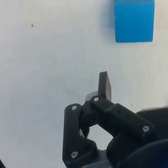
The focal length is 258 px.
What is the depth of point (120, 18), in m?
0.315
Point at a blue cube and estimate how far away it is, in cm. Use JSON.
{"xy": [134, 19], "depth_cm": 31.6}
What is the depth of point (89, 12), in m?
0.361
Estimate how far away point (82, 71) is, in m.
0.417
